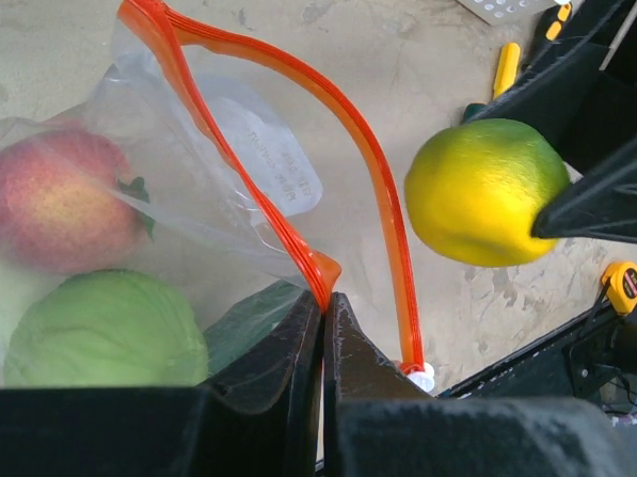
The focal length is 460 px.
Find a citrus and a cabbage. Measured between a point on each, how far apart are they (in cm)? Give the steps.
Citrus: at (484, 192), depth ≈ 18.9 cm
Cabbage: at (105, 329), depth ≈ 21.4 cm
Offset across the image ≈ 18.1 cm
Depth offset = 21.4 - 18.9 = 2.5 cm
Total distance = √(offset across the image² + depth offset²) = √(18.1² + 2.5²) = 18.3 cm
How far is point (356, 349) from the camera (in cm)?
9.4
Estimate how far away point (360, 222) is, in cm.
41.1
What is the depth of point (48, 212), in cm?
21.0
